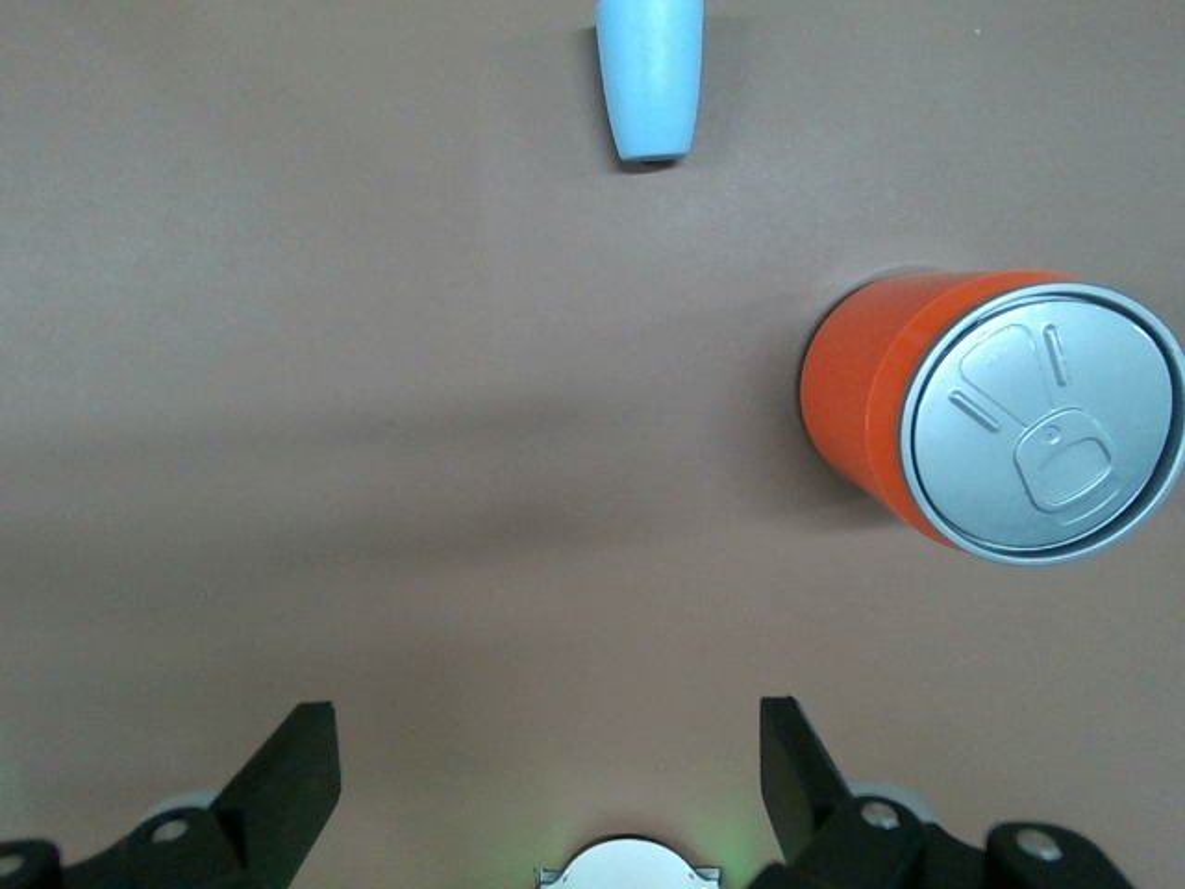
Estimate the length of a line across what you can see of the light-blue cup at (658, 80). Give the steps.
Actual span ≈ 7.0 cm
Edge pixels: (602, 80), (698, 80)
Span in the image = 698 − 602 = 96 px
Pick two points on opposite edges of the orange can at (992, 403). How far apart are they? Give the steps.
Actual span ≈ 17.1 cm
Edge pixels: (992, 273), (992, 558)
Span in the image = 558 − 273 = 285 px
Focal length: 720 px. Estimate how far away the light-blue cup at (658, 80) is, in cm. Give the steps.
Depth = focal length × actual span / span in the image = 720 × 7.0 / 96 = 52.5 cm
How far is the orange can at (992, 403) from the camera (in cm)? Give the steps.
Depth = focal length × actual span / span in the image = 720 × 17.1 / 285 = 43.2 cm
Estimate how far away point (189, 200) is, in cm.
59.0
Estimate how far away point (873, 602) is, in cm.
64.4
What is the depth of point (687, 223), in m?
0.581
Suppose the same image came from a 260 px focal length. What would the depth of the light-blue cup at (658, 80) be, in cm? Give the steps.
Depth = focal length × actual span / span in the image = 260 × 7.0 / 96 = 19.0 cm
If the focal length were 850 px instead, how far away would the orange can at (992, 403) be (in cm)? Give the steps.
Depth = focal length × actual span / span in the image = 850 × 17.1 / 285 = 51.0 cm
